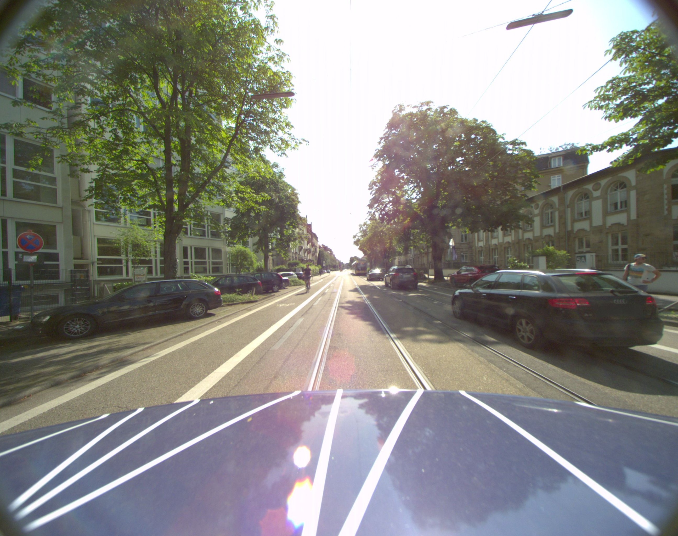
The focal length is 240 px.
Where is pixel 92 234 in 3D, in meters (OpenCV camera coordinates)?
(-16.13, -2.32, 15.48)

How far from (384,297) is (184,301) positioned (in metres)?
9.44

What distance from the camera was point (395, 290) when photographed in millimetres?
16340

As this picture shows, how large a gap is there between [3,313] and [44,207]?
231 inches

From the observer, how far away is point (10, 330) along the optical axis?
7.85 metres

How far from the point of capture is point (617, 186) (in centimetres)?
1689

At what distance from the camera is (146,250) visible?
1560cm

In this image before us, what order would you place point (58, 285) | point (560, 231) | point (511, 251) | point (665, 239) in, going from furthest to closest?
point (511, 251), point (560, 231), point (665, 239), point (58, 285)

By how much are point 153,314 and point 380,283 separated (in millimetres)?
19849

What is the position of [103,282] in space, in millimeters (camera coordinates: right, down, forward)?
(-15848, 787, 15918)

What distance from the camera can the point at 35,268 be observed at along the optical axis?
11.1 m

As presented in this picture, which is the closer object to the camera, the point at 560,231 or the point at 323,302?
the point at 323,302

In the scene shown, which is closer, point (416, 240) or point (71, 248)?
point (71, 248)

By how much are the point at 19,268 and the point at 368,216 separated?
86.7 feet

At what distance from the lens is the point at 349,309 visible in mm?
9868

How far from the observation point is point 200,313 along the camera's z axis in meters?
8.36

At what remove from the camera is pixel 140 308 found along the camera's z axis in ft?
23.7

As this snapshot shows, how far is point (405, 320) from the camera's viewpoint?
748cm

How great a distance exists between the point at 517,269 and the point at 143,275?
1084 inches

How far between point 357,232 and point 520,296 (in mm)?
66221

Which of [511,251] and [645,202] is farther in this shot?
[511,251]

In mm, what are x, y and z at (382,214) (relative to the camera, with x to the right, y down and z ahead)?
(4924, -6507, 27602)

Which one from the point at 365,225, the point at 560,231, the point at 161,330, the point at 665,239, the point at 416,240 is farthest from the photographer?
the point at 365,225
